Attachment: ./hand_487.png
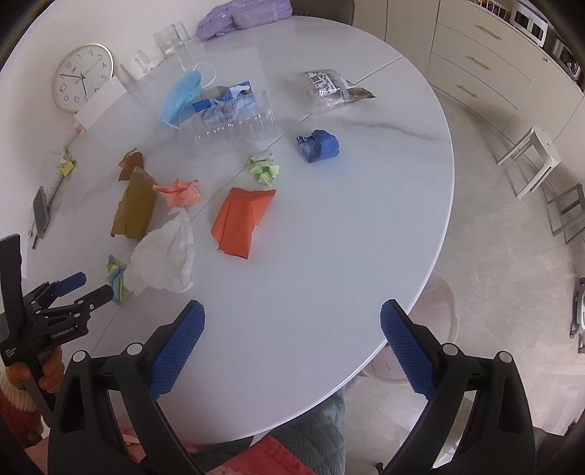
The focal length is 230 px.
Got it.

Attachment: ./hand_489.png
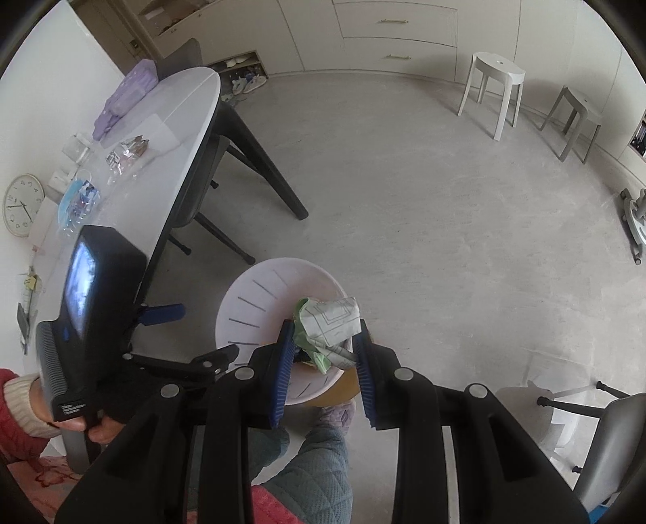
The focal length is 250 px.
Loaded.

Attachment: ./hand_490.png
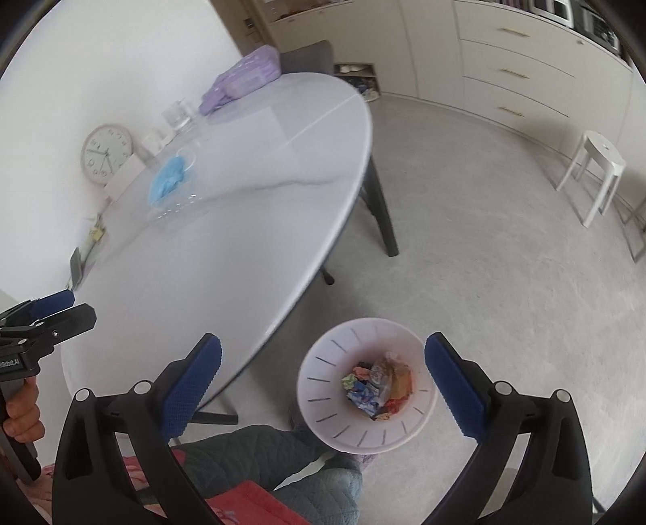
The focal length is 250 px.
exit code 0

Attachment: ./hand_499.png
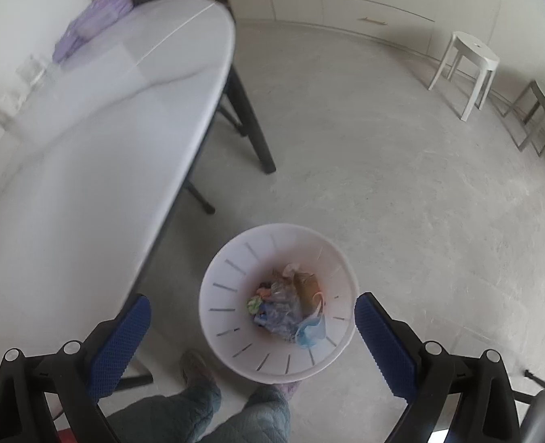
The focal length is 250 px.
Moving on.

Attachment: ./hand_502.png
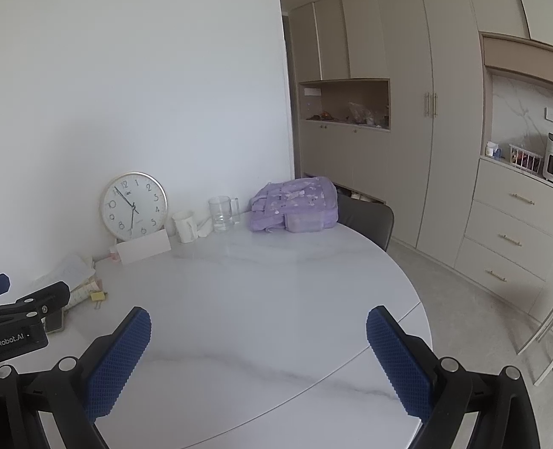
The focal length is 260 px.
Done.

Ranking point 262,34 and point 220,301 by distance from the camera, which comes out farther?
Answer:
It would be point 262,34.
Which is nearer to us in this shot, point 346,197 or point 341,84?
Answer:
Point 346,197 is closer to the camera.
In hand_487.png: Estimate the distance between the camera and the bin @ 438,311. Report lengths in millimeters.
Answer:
422 mm, roughly.
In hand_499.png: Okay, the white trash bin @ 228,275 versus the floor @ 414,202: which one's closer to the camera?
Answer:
The white trash bin, by the look of it.
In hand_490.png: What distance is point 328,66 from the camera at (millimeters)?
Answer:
I'd estimate 598 mm.
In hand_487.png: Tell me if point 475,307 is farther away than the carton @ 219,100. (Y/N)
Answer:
Y
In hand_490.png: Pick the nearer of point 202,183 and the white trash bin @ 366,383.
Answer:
Point 202,183 is closer to the camera.
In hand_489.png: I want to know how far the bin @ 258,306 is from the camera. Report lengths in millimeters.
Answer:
Approximately 520 mm.
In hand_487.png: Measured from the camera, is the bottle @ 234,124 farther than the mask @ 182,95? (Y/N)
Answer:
N
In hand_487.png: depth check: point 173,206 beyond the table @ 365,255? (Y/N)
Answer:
Y
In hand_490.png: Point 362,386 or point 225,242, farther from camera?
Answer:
Point 362,386 is further away.
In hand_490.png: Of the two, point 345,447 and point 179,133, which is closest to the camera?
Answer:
It's point 345,447.
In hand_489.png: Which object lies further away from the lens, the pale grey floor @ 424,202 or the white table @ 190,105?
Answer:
Looks like the pale grey floor.
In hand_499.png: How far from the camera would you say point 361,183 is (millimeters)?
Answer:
979 mm.
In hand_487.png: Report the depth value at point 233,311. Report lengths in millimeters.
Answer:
I'd estimate 211 mm.
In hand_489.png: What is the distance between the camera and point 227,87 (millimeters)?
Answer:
Estimated at 1938 mm.
